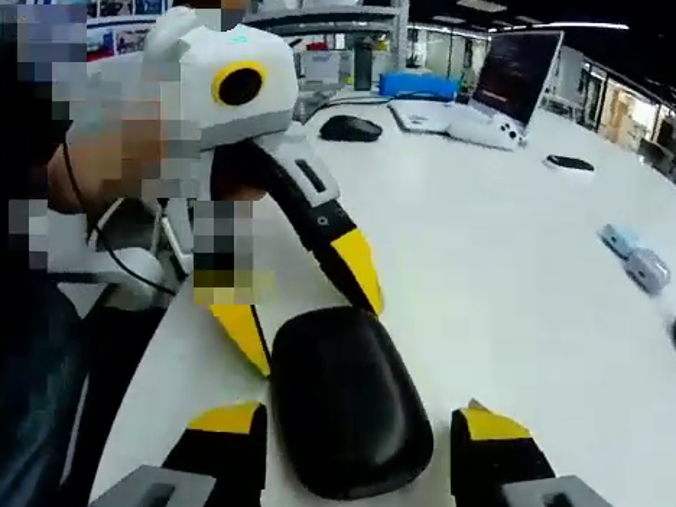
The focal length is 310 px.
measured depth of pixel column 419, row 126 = 497 mm
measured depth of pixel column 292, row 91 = 149 mm
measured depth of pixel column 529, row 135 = 588 mm
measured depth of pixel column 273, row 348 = 139 mm
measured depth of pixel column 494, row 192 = 312 mm
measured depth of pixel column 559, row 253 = 218 mm
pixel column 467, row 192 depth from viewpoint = 307 mm
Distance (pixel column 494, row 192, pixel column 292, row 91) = 261 mm
